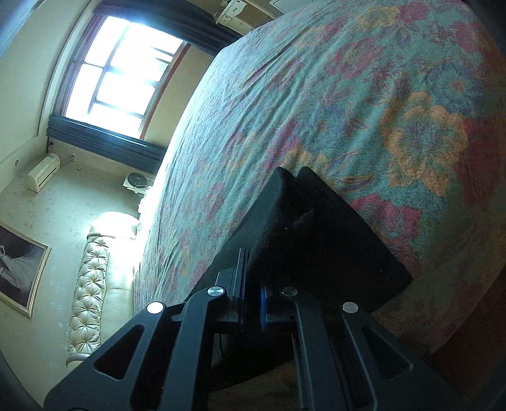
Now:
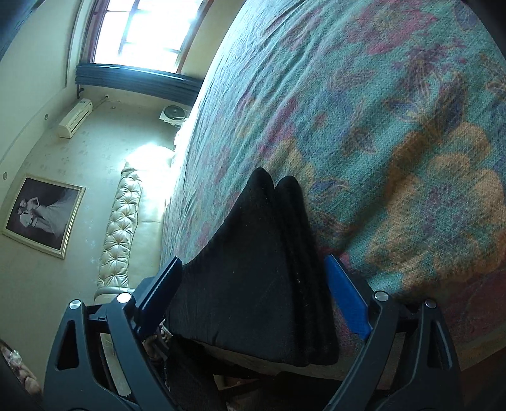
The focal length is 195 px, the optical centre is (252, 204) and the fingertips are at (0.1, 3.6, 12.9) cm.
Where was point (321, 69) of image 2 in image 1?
[312, 95]
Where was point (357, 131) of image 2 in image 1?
[352, 121]
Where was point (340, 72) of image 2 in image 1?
[328, 93]
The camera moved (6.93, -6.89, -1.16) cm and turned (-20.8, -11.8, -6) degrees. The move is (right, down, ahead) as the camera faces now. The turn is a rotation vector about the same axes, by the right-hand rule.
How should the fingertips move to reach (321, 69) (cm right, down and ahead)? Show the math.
Same point in image 1: (312, 95)
Lens distortion: large, but it has little effect on this depth
With the camera's turn undone = (312, 95) rotated by (20.8, 11.8, 6) degrees = (417, -39)
Shift in y = -39 − 69 = -108 px
Pixels from centre = -39 − 204 = -243 px
Depth = (focal length × move down − pixels from centre × move ahead) / shift = (195 × (-6.89) − (-243) × (-1.16)) / (-108) = (-1343.55 − 281.88) / (-108) = -1625.43 / (-108) = 15.1 cm
Right of the camera ≈ 6.9 cm
Down from the camera ≈ -13.6 cm
Offset = (right, down, depth) − fingertips = (6.9, -13.6, 15.1) − (0.1, 3.6, 12.9) = (6.8, -17.2, 2.2) cm
Would closing now pinch that exact spot? no
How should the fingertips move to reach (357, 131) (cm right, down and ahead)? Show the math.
Same point in image 1: (352, 121)
Lens distortion: too large to triangulate
Depth ≈ 11.6 cm
Right of the camera ≈ 7.4 cm
Down from the camera ≈ -5.2 cm
Offset = (right, down, depth) − fingertips = (7.4, -5.2, 11.6) − (0.1, 3.6, 12.9) = (7.3, -8.8, -1.3) cm
Would closing now pinch that exact spot? no
